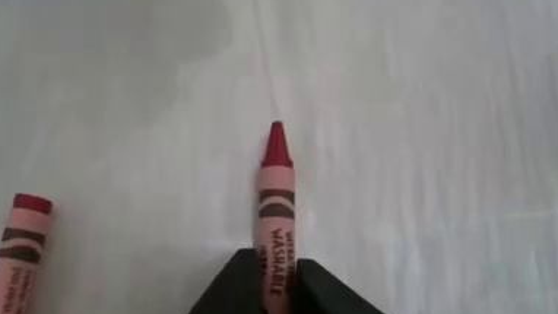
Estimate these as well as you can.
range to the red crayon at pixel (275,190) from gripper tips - 2.1 cm
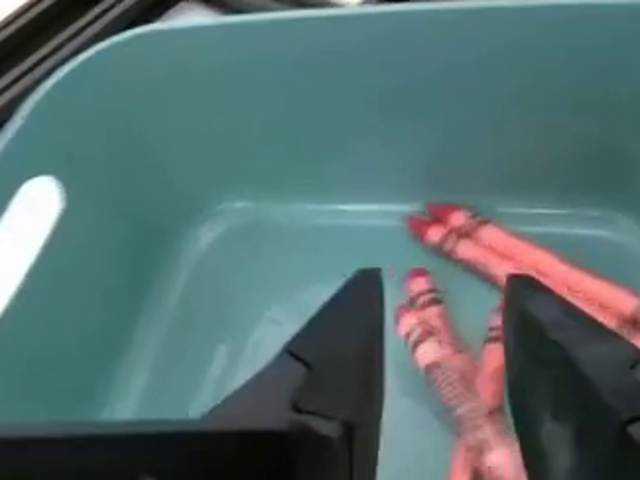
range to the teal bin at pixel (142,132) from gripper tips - 14.3 cm
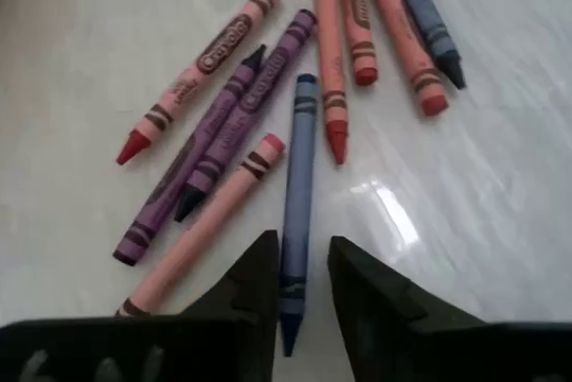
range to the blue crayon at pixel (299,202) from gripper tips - 1.6 cm
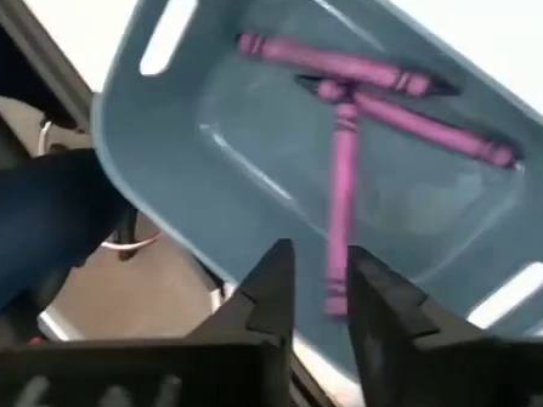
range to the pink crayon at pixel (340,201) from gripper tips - 5.3 cm
